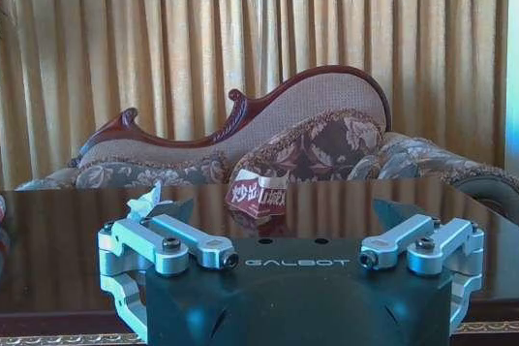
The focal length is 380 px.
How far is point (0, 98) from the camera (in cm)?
249.5
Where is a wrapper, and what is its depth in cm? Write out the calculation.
Pixel: (257, 200)
Edge pixels: (253, 218), (260, 175)
Span in the image = sqrt((260 - 253)^2 + (218 - 175)^2) = 44 px
Physical span ≈ 7.5 cm
Depth = focal length * physical span / span in the image = 380 * 7.5 / 44 = 64.8 cm
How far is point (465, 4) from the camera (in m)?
2.517
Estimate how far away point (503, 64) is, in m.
2.502
